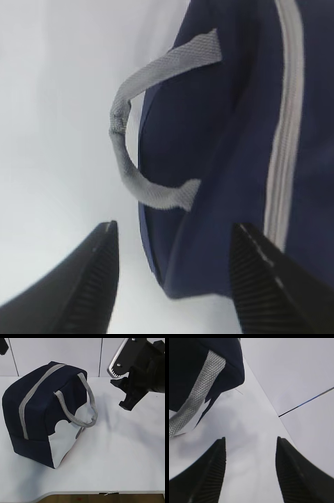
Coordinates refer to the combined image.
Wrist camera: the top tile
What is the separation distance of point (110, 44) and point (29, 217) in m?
0.23

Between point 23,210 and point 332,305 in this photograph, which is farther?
point 23,210

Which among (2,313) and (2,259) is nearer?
(2,313)

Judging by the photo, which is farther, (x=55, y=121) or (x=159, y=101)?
(x=55, y=121)

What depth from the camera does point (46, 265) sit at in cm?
39.3

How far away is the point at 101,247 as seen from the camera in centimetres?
9.6

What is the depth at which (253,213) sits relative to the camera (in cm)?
20.1

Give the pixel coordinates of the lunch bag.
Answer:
(239,139)

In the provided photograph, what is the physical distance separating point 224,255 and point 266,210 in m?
0.04

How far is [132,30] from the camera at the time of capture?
0.42m

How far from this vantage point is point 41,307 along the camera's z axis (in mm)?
70

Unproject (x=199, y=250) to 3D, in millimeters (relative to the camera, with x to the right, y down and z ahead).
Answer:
(21, 52, 215)

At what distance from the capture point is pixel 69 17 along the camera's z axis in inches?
16.46

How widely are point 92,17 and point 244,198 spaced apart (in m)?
0.33

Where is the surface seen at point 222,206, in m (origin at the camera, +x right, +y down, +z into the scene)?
(0.034, 0.024, 0.208)

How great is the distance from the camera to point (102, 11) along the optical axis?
1.382 ft

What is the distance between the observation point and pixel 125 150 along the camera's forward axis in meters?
0.32

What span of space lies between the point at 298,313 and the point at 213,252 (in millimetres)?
146
